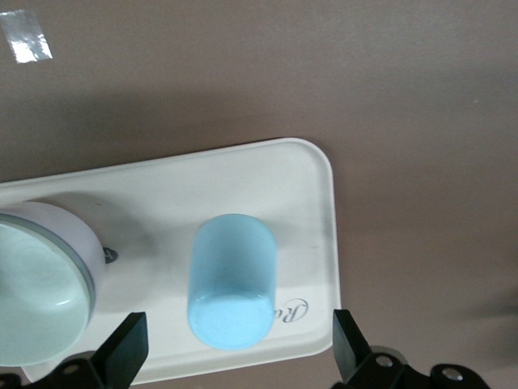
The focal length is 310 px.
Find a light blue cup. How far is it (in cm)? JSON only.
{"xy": [232, 279], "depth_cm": 19.4}
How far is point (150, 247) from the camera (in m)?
0.270
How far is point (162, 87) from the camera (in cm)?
22.6
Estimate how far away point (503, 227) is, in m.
0.288
